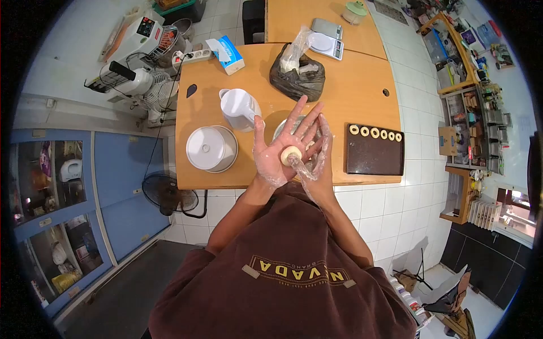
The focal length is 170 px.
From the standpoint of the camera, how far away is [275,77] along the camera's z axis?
68.0cm

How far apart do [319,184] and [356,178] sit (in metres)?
0.560

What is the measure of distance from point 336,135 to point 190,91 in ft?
2.437

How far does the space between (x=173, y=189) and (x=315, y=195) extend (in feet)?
4.065

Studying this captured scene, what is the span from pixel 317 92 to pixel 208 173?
619mm

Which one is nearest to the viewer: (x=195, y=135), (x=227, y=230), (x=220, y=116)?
(x=227, y=230)

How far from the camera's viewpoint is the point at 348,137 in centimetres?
75.1

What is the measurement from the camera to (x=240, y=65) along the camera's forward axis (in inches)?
26.49

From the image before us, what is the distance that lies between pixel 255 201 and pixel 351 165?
1.897 ft

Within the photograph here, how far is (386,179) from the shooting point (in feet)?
2.576

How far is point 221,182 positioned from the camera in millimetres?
809

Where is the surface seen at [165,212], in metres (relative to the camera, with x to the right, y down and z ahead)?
(-0.903, 0.304, 1.211)

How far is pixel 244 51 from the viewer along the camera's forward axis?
0.715 m

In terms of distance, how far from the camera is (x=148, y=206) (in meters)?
1.032

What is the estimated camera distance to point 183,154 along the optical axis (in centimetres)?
75.7

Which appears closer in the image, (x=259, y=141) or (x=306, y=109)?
(x=259, y=141)

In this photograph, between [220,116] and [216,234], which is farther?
[220,116]

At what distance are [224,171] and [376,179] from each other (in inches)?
29.67

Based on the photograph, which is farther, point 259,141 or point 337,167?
point 337,167

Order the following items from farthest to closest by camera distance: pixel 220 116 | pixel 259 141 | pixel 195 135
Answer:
pixel 220 116
pixel 195 135
pixel 259 141

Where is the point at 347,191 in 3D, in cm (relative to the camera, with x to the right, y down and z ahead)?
(69.7, 14.5, 156.2)

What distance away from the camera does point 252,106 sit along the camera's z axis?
1.823 feet

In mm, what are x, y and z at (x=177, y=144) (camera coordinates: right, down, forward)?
(-477, -156, 748)
